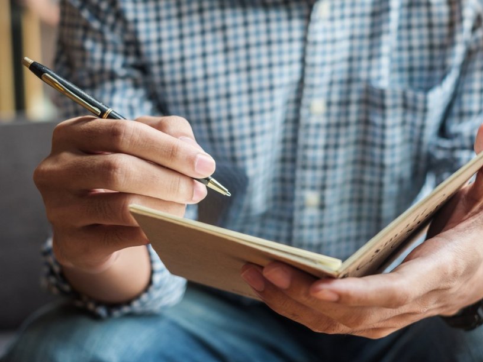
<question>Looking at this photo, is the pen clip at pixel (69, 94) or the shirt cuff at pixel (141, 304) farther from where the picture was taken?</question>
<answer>the shirt cuff</answer>
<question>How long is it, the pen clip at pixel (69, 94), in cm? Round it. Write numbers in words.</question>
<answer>four centimetres</answer>
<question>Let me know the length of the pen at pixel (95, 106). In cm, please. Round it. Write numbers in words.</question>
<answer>fourteen centimetres</answer>
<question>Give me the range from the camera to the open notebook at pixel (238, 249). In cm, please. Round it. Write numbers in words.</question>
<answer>forty-four centimetres</answer>
